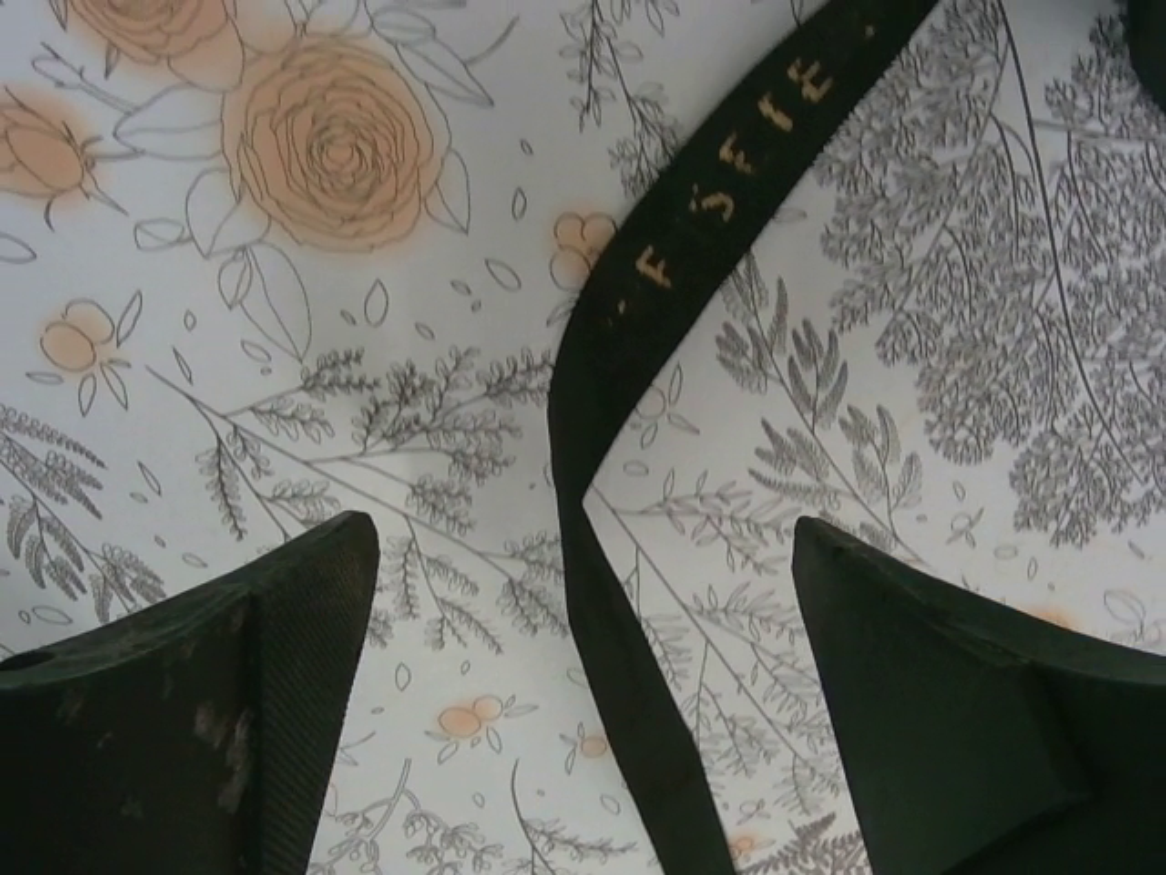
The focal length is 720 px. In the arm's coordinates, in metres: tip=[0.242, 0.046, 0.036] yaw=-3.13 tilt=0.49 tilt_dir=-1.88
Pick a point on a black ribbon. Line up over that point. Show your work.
Black ribbon: at (695, 226)
Going straight down, the gripper lands at: (564, 469)
Error right in the image: about 0.029 m
Error up in the image: about 0.057 m
Image right, in the arm's axes = (cos(yaw), sin(yaw)) = (cos(-3.13), sin(-3.13)) = (-1.000, -0.012)
Image up, in the arm's axes = (-sin(yaw), cos(yaw)) = (0.012, -1.000)
Move = error right * image right + error up * image up = 0.029 * (-1.000, -0.012) + 0.057 * (0.012, -1.000) = (-0.028, -0.057) m
Target = tip + move = (0.242, 0.046) + (-0.028, -0.057) = (0.214, -0.011) m
Distance to move = sqrt((-0.028)^2 + (-0.057)^2) = 0.064 m
Already lined up (within 0.02 m)? 0.064 >= 0.02, so no
